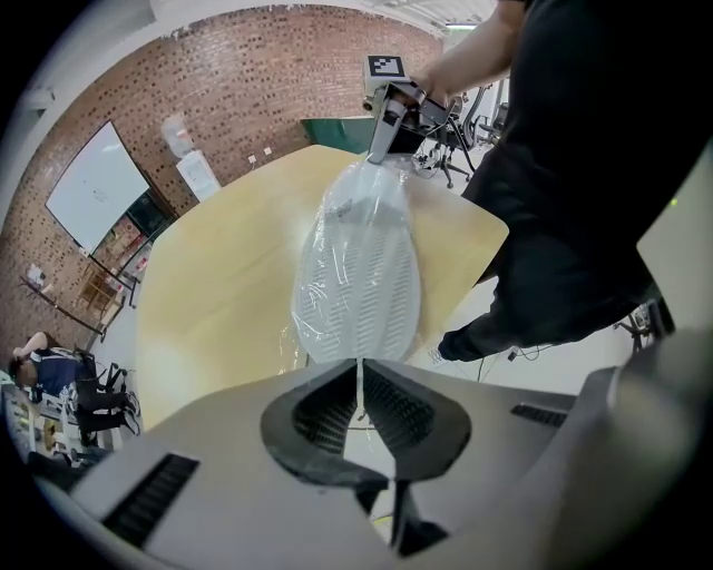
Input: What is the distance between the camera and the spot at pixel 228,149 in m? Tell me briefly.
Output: It's roughly 1.531 m from the lens.
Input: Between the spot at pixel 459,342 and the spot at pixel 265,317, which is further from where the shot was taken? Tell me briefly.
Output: It's the spot at pixel 459,342.
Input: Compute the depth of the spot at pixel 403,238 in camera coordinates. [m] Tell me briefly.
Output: I'd say 0.186 m.
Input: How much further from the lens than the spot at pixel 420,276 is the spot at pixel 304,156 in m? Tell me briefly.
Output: The gap is 0.237 m.
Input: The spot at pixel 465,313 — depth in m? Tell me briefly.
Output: It's roughly 0.852 m from the lens.
